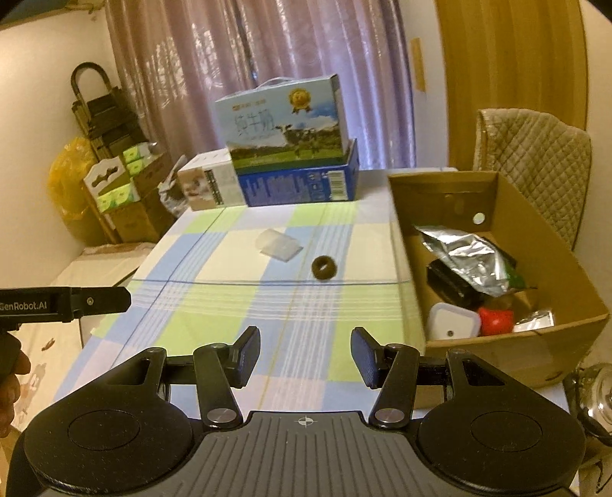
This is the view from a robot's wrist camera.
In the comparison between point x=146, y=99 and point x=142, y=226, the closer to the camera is point x=142, y=226.
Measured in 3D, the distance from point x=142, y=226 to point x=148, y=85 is 40.8 in.
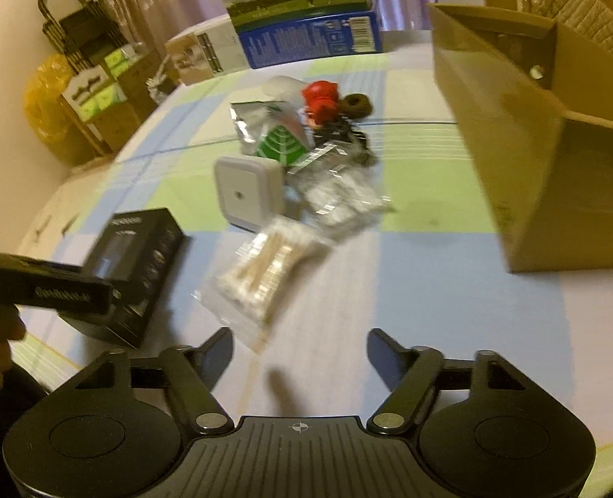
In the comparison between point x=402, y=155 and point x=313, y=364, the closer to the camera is point x=313, y=364.
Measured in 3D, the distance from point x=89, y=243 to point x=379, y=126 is 16.3 in.
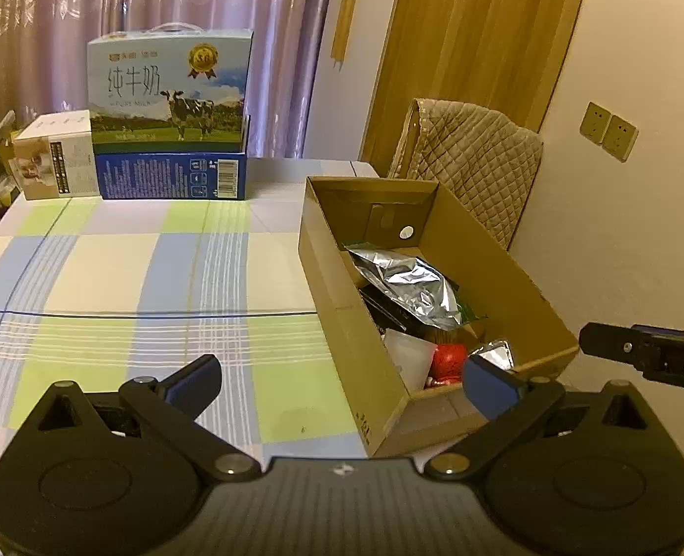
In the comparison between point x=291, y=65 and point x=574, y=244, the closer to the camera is point x=574, y=244.
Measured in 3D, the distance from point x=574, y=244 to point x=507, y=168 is 10.4 in.
